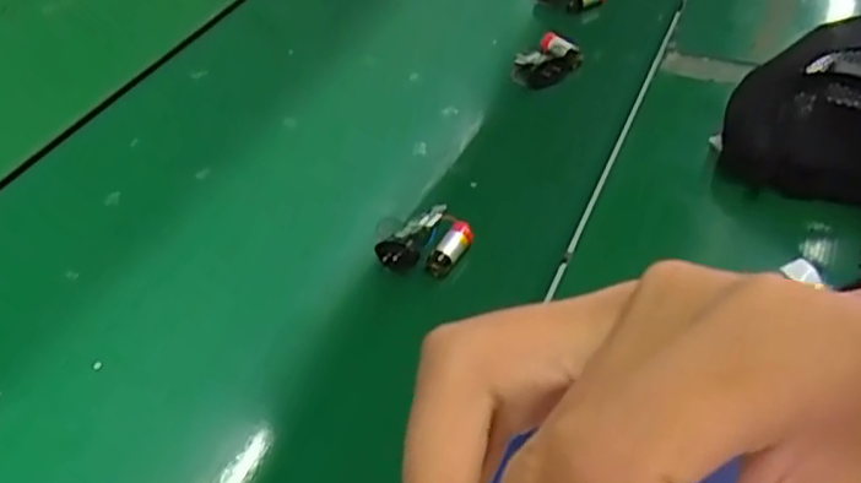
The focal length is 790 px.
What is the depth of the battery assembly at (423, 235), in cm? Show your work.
Endpoints: (393, 271), (466, 221)
Actual size ≈ 5.5 cm
Apparent size = √((466 - 393)² + (271 - 221)²) = 88 px
Depth = focal length × actual size / apparent size = 790 × 5.5 / 88 = 49.4 cm
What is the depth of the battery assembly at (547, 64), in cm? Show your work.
Endpoints: (519, 83), (572, 41)
Actual size ≈ 5.6 cm
Apparent size = √((572 - 519)² + (83 - 41)²) = 68 px
Depth = focal length × actual size / apparent size = 790 × 5.6 / 68 = 65.1 cm
